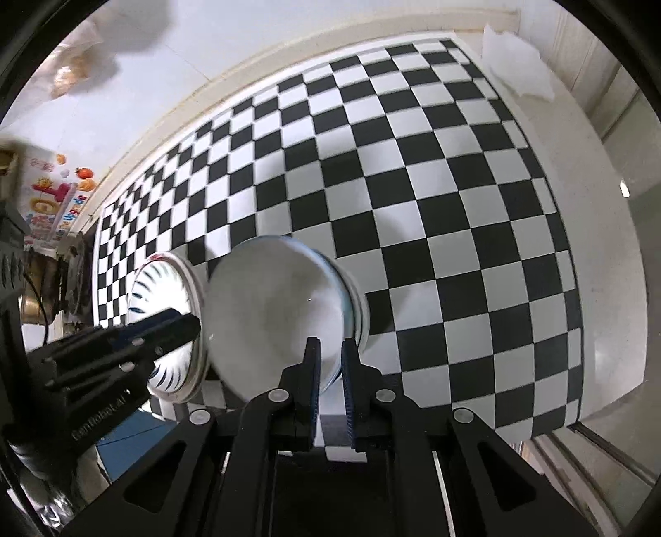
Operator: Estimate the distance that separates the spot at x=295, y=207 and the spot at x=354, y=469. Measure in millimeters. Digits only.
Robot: 293
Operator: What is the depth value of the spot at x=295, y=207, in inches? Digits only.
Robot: 10.5
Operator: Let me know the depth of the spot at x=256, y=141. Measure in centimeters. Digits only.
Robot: 29.9
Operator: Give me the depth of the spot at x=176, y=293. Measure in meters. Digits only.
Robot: 0.293
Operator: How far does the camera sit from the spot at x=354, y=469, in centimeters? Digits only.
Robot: 22.0
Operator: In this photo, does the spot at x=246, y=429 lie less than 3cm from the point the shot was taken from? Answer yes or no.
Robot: no
